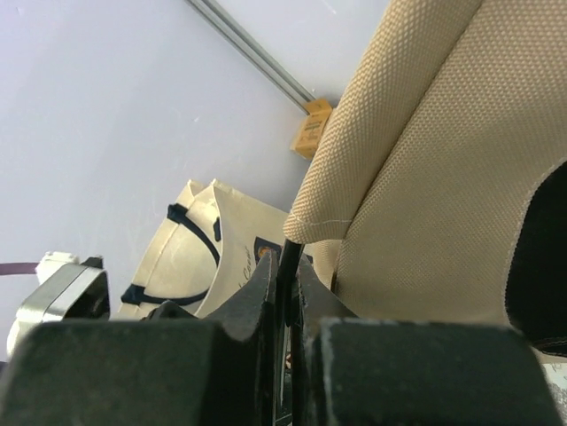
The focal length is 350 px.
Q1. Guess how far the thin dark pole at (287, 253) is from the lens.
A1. 12.1cm.

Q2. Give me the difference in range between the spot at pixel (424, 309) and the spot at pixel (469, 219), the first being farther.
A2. 2.4cm.

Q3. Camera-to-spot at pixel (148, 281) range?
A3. Maybe 63.5cm.

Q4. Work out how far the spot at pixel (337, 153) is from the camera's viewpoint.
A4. Maybe 10.7cm.

